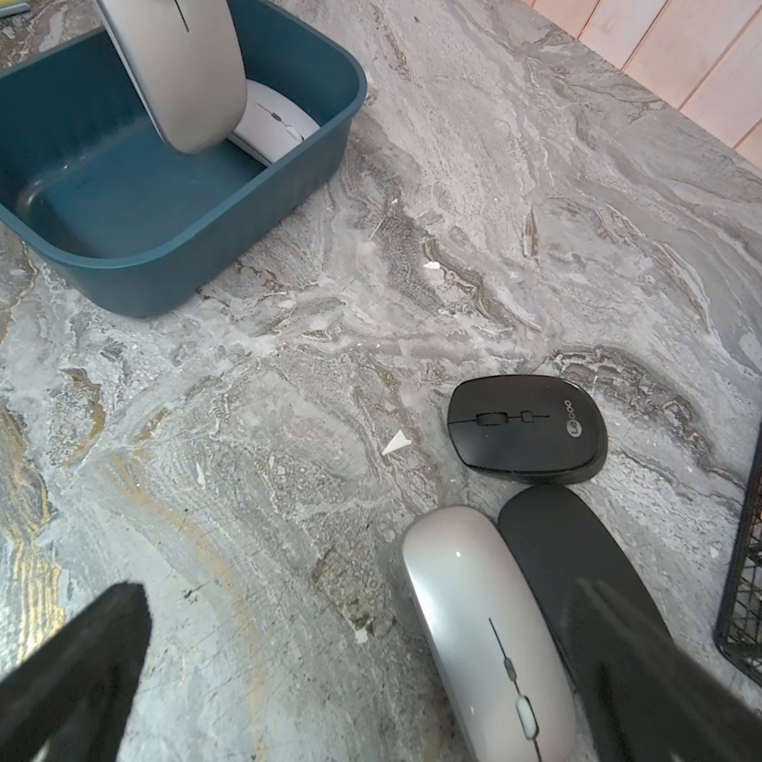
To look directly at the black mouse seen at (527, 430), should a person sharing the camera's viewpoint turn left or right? right
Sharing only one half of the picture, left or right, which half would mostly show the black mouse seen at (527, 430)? right
